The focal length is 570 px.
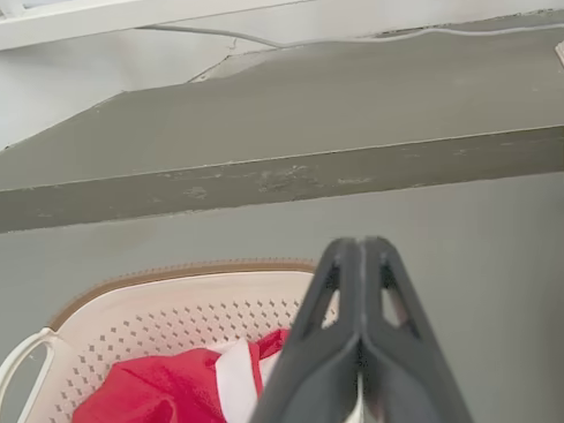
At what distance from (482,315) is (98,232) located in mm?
555

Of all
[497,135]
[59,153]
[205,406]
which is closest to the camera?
[205,406]

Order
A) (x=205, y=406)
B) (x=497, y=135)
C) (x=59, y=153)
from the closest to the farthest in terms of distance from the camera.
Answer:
(x=205, y=406)
(x=497, y=135)
(x=59, y=153)

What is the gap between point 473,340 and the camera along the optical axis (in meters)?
0.56

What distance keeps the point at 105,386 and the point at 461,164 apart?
489 millimetres

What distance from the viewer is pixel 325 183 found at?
769 mm

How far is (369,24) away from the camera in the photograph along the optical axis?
38.44 inches

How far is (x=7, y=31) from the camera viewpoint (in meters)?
0.83

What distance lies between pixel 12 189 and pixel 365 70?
21.65 inches

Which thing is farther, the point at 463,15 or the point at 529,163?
the point at 463,15

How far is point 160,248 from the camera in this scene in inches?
31.20

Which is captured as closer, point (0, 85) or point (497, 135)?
point (497, 135)

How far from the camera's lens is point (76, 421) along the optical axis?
519mm

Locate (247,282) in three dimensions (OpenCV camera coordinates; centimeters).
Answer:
(-3.0, 6.6, 53.3)

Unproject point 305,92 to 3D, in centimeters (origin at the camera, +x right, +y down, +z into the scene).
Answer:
(3.8, -18.2, 86.7)

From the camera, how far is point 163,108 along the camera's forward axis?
0.93 meters

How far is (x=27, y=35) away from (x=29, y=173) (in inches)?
7.79

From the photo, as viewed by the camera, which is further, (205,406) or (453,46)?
(453,46)

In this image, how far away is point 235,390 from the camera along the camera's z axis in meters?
0.50

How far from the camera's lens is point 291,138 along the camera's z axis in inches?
30.84

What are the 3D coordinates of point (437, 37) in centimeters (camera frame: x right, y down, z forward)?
(25.5, -28.4, 90.0)

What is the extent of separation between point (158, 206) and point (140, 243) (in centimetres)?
6.1

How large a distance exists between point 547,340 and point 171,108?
0.65m
